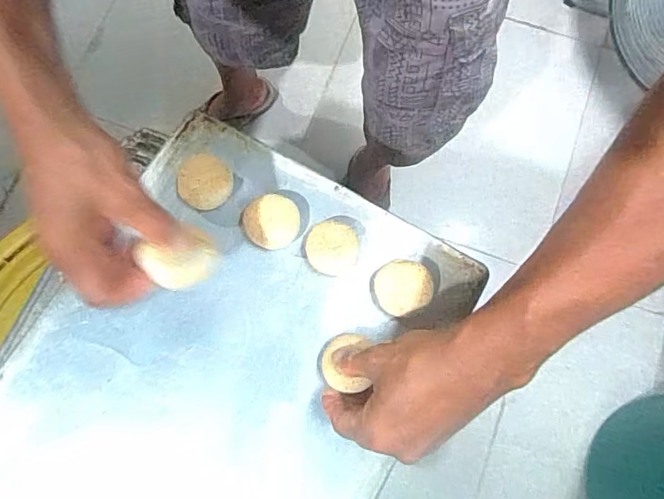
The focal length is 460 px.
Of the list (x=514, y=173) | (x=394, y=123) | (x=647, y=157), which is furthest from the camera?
(x=514, y=173)

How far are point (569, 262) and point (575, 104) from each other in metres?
1.00

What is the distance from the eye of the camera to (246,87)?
941mm

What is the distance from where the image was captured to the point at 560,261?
0.25 metres

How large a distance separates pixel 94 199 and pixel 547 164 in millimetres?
979

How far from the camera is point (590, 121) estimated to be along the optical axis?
41.87 inches

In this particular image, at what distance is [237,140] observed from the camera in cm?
45.8

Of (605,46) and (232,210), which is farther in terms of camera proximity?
(605,46)

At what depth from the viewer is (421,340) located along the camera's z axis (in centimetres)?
30.7

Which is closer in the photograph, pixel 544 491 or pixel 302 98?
pixel 544 491

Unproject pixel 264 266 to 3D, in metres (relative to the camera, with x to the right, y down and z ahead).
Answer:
(-0.063, 0.016, 0.434)

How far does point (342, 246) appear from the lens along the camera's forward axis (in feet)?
1.33

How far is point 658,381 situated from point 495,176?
1.697 ft

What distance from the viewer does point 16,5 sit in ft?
0.90

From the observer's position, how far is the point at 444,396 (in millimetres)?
288

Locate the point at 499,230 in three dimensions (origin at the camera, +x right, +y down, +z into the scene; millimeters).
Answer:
(370, -42, 1025)

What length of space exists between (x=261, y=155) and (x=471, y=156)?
0.72 m

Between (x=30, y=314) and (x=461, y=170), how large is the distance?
2.871ft

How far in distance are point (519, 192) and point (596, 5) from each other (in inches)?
20.11

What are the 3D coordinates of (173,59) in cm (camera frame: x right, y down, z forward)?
(-43.8, -52.5, 128.5)

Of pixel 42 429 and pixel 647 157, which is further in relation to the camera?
pixel 42 429

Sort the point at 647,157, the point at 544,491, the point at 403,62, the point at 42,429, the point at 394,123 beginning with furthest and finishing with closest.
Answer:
the point at 544,491, the point at 394,123, the point at 403,62, the point at 42,429, the point at 647,157

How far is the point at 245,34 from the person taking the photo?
0.66 m
